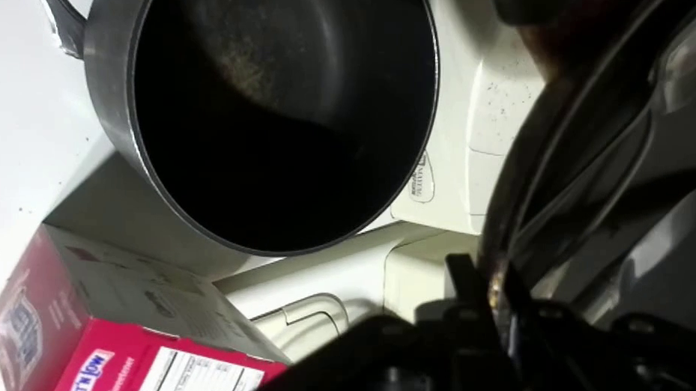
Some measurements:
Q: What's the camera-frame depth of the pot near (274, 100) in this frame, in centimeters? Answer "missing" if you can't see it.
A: 41
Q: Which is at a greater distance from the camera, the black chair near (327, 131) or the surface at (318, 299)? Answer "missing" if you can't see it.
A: missing
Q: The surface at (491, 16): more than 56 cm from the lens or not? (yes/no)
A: no
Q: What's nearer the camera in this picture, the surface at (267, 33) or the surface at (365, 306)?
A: surface at (267, 33)
